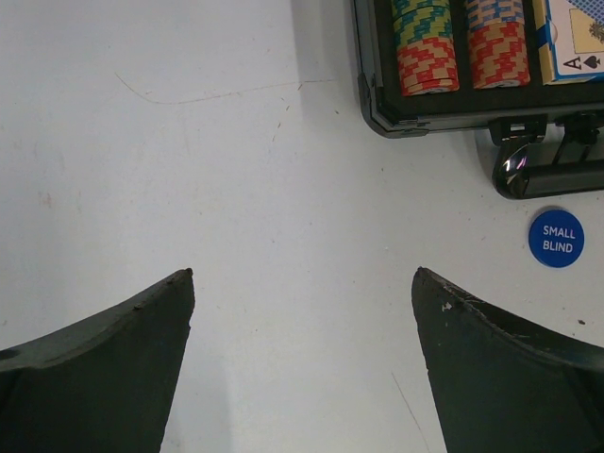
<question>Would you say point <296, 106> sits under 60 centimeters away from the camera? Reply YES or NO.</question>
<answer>YES</answer>
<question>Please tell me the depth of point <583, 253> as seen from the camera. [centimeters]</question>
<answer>34.0 centimeters</answer>
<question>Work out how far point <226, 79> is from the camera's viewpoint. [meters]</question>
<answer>0.311 meters</answer>
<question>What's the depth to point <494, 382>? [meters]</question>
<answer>0.084 meters</answer>
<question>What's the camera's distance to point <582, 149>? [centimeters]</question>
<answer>31.9 centimeters</answer>
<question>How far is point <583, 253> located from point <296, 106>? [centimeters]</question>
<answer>27.1 centimeters</answer>
